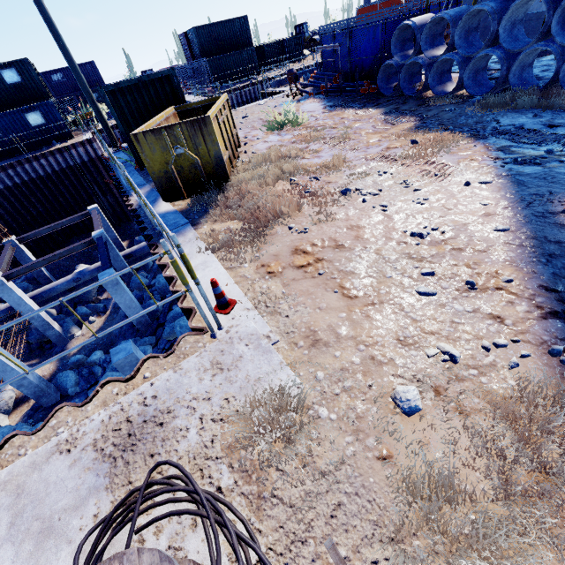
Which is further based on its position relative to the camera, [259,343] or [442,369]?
[259,343]

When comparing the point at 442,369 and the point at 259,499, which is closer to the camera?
the point at 259,499

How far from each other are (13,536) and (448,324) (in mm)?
4330

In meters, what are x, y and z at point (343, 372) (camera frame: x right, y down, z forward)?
(0.60, 0.89, 2.77)

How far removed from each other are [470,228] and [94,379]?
15560mm

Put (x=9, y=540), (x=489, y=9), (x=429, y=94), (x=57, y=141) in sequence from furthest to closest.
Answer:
1. (x=57, y=141)
2. (x=429, y=94)
3. (x=489, y=9)
4. (x=9, y=540)

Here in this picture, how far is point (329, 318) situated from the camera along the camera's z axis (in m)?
3.33

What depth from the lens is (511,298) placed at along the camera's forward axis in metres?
3.09

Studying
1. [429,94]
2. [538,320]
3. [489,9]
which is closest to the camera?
[538,320]

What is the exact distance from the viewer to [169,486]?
2.26 metres

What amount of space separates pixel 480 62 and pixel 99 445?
44.3 feet

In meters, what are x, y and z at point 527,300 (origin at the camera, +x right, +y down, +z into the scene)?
(2.63, 0.19, 3.03)

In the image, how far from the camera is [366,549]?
5.95ft

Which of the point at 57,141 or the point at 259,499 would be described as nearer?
the point at 259,499

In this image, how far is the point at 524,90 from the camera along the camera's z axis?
328 inches

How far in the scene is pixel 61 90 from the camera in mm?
33781

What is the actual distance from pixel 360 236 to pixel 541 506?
352cm

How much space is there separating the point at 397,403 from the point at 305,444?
0.84 metres

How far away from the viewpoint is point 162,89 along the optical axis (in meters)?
9.48

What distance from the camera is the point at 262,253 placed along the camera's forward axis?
4.69m

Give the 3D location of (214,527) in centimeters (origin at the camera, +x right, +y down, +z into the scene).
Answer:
(-47, 169, 195)

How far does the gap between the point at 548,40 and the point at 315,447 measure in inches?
459

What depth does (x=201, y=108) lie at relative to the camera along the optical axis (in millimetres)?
9117
